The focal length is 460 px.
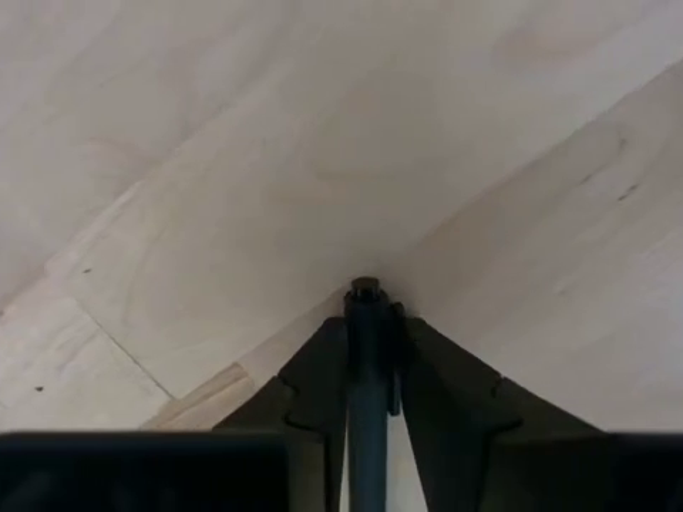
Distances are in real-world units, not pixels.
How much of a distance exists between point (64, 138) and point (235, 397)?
64 millimetres

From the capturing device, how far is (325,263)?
0.300 ft

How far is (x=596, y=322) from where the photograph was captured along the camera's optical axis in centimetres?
9.6

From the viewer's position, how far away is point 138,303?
9.6cm

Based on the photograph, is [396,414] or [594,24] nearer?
[594,24]

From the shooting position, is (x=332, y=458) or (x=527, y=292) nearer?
(x=332, y=458)

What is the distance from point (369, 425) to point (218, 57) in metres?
0.08

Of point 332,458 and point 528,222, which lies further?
point 528,222

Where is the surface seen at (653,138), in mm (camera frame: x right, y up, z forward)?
(57, 21, 85)

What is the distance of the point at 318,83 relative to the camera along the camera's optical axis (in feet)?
0.27

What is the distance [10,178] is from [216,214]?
0.142 feet

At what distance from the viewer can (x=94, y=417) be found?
10.5cm

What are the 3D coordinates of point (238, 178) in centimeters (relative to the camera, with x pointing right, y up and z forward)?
(-2.0, 1.5, 8.6)

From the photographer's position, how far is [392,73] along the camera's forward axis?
0.271 ft

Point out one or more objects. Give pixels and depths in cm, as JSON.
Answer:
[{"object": "black pen", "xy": [364, 373], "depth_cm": 9.7}]

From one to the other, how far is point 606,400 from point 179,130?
0.10 meters

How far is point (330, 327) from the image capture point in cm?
9.7

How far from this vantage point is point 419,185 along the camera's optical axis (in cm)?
8.7
